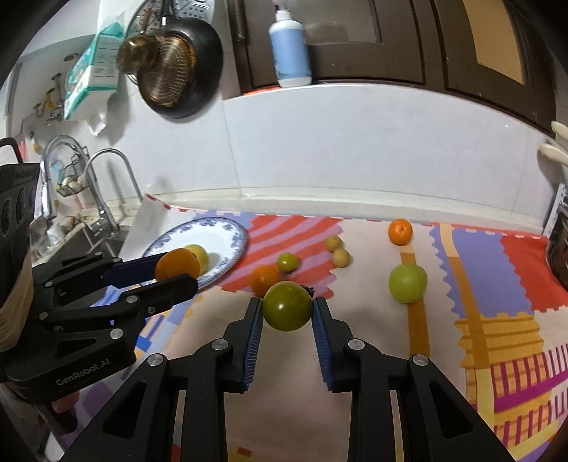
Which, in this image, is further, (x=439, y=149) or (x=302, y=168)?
(x=302, y=168)

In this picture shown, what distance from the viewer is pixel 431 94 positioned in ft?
0.727

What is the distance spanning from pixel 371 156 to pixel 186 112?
35.9 cm

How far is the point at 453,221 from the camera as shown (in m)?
0.320

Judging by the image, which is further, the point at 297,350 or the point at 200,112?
the point at 200,112

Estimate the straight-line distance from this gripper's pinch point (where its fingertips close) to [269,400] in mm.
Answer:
122

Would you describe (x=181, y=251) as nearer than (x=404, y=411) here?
No

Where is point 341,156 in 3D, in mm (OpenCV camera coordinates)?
(92, -149, 341)

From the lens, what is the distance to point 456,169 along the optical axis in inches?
10.93

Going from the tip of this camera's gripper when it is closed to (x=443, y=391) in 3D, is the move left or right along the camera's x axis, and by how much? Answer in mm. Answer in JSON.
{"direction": "right", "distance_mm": 51}

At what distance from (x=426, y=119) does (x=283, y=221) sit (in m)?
0.318

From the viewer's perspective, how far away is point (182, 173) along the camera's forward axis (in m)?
0.459

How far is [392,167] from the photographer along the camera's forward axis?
32.3 centimetres

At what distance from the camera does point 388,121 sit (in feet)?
0.911

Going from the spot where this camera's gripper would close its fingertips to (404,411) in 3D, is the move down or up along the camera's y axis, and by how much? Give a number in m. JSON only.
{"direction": "down", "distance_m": 0.022}

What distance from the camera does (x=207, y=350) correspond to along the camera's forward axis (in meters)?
0.072

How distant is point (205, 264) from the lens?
1.044ft

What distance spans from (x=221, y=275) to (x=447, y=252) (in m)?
0.370

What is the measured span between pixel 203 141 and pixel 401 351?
0.484m

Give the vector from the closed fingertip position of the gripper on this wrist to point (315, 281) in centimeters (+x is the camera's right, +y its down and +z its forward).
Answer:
(3.7, 1.4, 16.3)

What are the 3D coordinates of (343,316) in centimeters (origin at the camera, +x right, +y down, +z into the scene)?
(6.6, 8.5, 24.1)

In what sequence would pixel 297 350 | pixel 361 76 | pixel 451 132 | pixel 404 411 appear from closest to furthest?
pixel 404 411 → pixel 297 350 → pixel 451 132 → pixel 361 76

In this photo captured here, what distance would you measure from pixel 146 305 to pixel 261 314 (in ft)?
0.220

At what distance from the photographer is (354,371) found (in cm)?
6.7

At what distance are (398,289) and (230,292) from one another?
0.218 meters

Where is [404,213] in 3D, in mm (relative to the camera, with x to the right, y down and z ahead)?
(210, -55, 348)

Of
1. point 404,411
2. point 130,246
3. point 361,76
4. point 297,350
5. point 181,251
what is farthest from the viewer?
point 130,246
